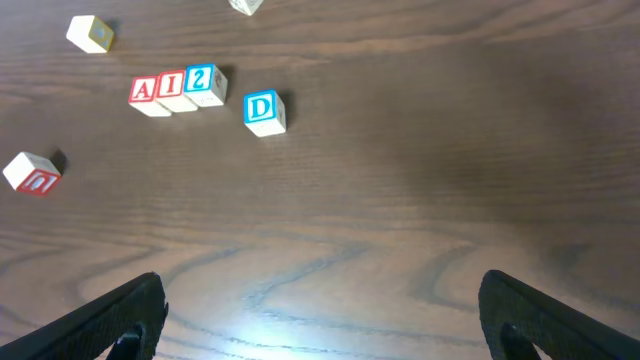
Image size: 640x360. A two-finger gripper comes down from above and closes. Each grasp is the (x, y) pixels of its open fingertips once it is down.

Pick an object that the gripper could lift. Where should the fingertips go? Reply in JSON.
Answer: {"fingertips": [[245, 127], [294, 116]]}

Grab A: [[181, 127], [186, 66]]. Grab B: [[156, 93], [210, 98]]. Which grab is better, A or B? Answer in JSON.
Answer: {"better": "A", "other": "too_narrow"}

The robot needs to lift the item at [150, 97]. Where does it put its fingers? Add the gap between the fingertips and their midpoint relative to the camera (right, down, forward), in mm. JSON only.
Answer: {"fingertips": [[181, 125], [184, 68]], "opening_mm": 67, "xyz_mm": [-140, -86, 337]}

